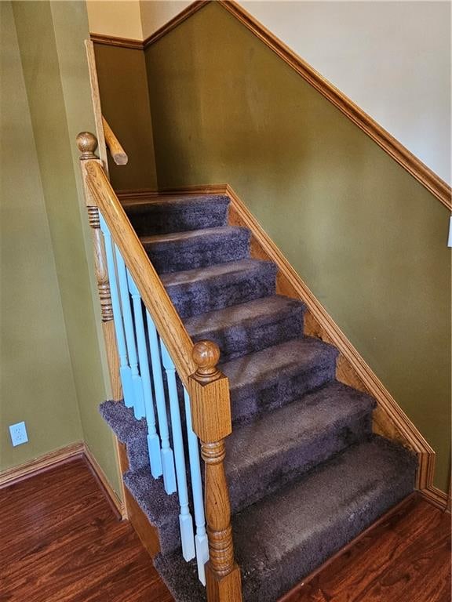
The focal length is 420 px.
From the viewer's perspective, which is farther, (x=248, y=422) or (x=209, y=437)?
(x=248, y=422)

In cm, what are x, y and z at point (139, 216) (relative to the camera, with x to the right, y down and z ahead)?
(-48, -47, 235)

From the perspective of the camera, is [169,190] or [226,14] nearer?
[226,14]

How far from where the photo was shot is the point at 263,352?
81.1 inches

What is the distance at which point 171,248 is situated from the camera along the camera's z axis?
2.22 meters

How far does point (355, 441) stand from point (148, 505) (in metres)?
0.97

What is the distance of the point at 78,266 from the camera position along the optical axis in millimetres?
1740

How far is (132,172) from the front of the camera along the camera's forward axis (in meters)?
3.21

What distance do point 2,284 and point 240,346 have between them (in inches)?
45.4

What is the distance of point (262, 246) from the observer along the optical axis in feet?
7.85

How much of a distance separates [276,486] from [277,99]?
1818 millimetres

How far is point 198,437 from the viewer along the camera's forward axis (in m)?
1.10

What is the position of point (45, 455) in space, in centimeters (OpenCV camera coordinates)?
(-97, 83, 225)

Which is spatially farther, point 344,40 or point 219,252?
point 219,252

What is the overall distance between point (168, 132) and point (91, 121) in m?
1.69

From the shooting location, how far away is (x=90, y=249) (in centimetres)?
159

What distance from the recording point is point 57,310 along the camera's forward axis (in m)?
2.12

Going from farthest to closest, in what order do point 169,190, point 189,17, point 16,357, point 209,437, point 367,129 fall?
point 169,190 > point 189,17 > point 16,357 > point 367,129 > point 209,437

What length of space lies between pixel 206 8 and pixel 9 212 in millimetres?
1667

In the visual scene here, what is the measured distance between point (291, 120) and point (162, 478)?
1.74 m

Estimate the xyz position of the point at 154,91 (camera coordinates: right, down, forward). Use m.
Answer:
(-0.52, -1.55, 3.09)

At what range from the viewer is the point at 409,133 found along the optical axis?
5.25 ft

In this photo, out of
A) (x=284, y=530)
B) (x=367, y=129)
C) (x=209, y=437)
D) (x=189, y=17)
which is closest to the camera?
(x=209, y=437)
